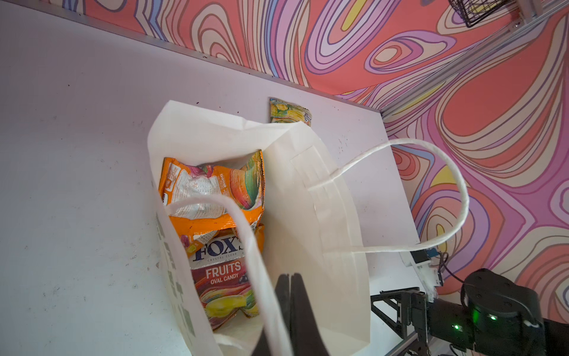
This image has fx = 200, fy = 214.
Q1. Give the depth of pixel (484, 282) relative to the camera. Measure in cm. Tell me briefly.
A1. The distance between the lens and pixel (484, 282) is 28.4 cm.

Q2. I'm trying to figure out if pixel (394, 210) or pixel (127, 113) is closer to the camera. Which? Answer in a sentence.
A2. Between pixel (394, 210) and pixel (127, 113), the lens is nearest to pixel (127, 113).

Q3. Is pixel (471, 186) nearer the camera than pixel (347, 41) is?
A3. No

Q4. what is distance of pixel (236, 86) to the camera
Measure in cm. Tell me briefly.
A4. The z-distance from the camera to pixel (236, 86) is 50.1 cm.

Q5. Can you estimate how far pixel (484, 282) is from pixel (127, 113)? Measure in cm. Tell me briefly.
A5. Between pixel (127, 113) and pixel (484, 282), the distance is 62.5 cm.

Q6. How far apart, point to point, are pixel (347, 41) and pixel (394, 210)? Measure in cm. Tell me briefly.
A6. Between pixel (347, 41) and pixel (394, 210), the distance is 52.7 cm.

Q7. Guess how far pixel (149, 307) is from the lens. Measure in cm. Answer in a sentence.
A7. Seen from the camera, pixel (149, 307) lies at a depth of 29.5 cm.

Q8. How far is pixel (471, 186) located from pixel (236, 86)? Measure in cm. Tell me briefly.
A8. Straight-line distance, pixel (471, 186) to pixel (236, 86): 79.0 cm.

